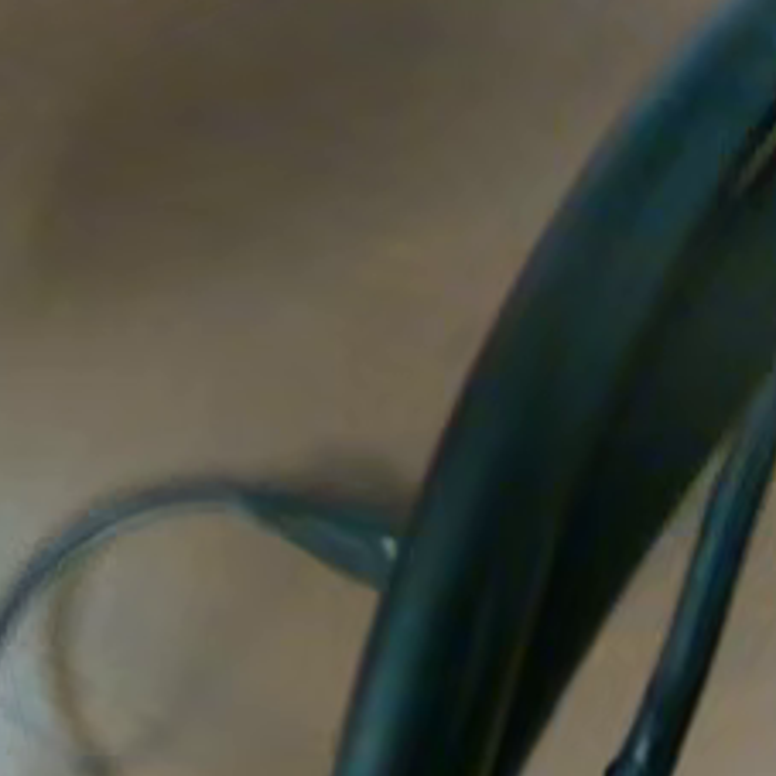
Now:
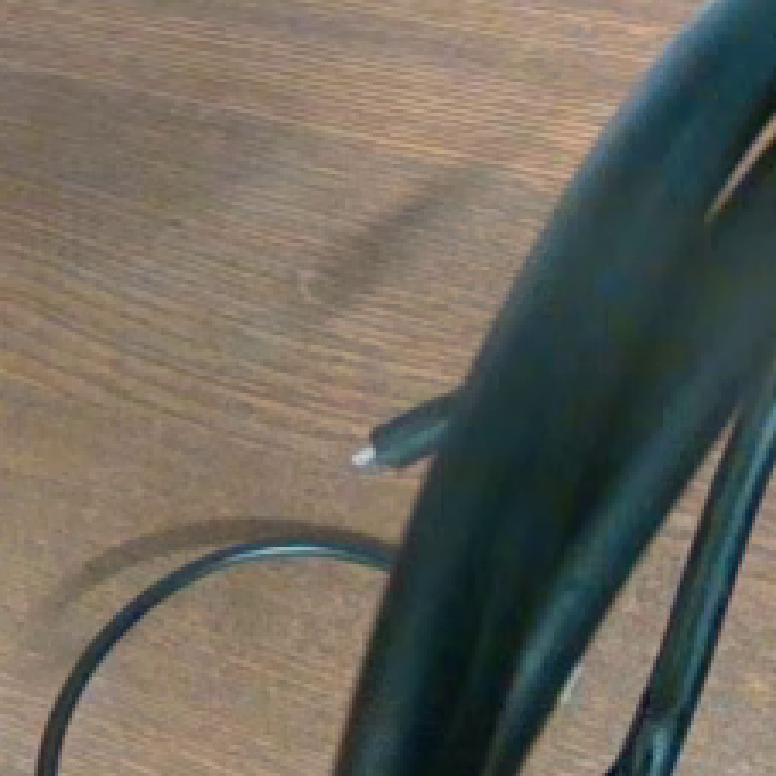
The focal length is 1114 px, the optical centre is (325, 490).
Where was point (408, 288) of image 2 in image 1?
out of view
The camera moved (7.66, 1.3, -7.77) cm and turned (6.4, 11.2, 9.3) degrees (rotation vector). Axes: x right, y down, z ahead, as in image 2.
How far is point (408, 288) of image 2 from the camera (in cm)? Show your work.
Match in image 1: out of view, so can't triangulate
Depth ~ 35.1 cm
